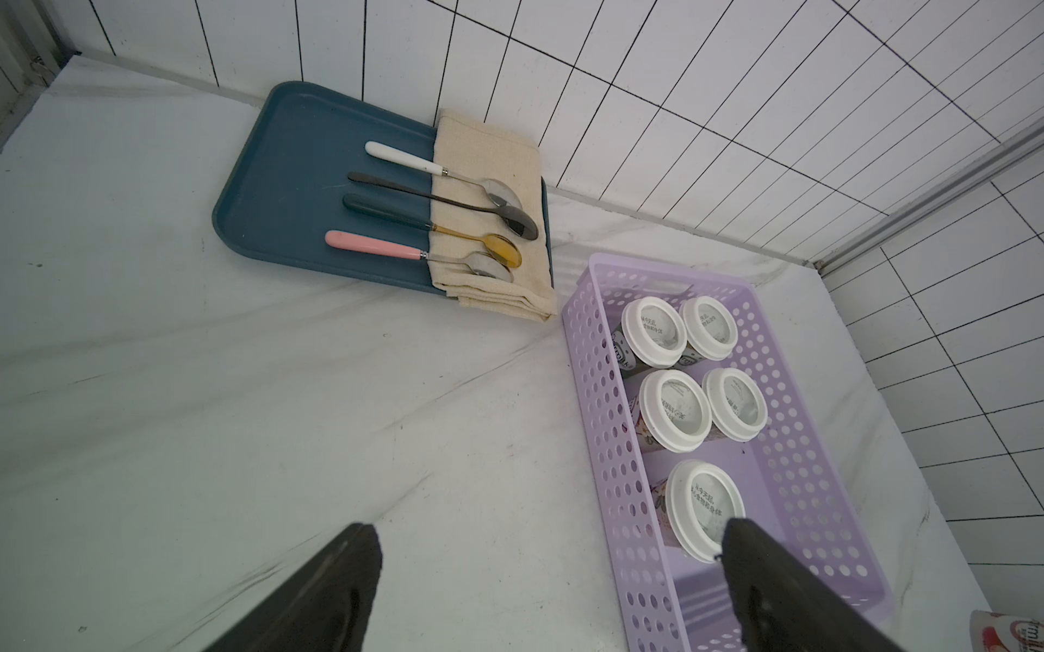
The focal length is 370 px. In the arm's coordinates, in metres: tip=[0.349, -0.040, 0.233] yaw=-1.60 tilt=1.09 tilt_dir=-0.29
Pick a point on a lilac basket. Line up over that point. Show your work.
Lilac basket: pixel (598, 430)
Going straight down, the gripper lands at: (405, 559)
Offset right in the picture ≈ 0.152 m
Offset up in the picture ≈ 0.098 m
Picture right, in the arm's axes = (cos(yaw), sin(yaw)) = (cos(-1.60), sin(-1.60)) = (-0.029, -1.000)
Picture up, in the arm's axes = (-sin(yaw), cos(yaw)) = (1.000, -0.029)
Move = offset right * picture right + offset up * picture up = 0.152 * (-0.029, -1.000) + 0.098 * (1.000, -0.029) = (0.094, -0.155) m
New position = tip + move = (0.349, -0.040) + (0.094, -0.155) = (0.443, -0.195) m
Distance to move = sqrt(0.094^2 + (-0.155)^2) = 0.181 m
Lined up before the move (within 0.02 m)? 0.181 >= 0.02, so no
